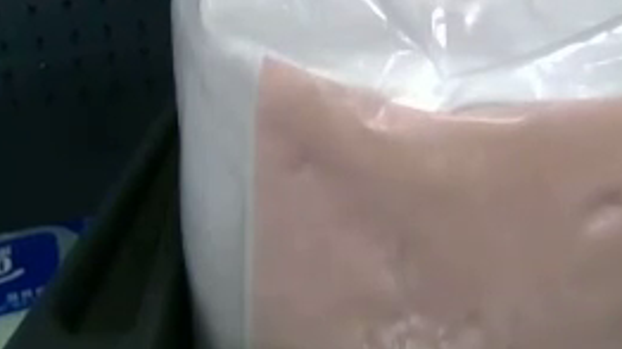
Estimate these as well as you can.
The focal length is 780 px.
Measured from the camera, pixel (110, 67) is 0.62 m away.
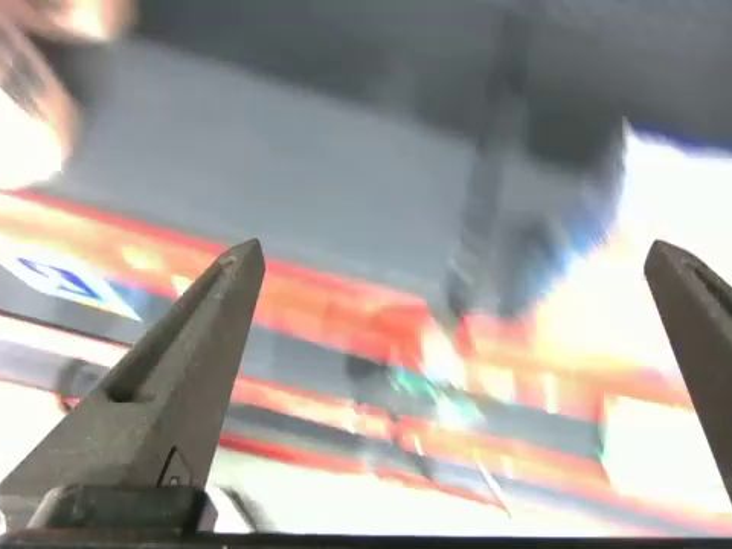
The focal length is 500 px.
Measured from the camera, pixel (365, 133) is 0.37 m away.
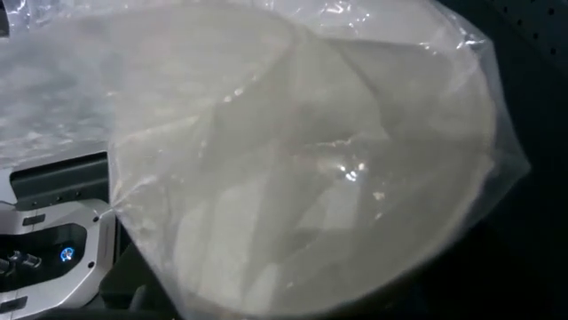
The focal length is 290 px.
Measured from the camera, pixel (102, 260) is 0.34 m away.
